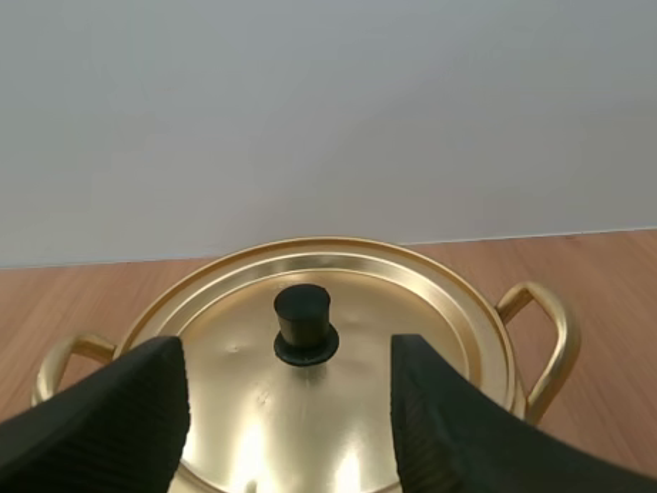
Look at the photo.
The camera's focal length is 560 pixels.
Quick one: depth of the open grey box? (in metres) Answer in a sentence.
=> No open grey box in view, so I can't say.
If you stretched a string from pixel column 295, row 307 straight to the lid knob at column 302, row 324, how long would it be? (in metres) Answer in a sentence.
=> It's about 0.007 m.
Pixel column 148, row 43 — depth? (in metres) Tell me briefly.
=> Around 0.360 m.
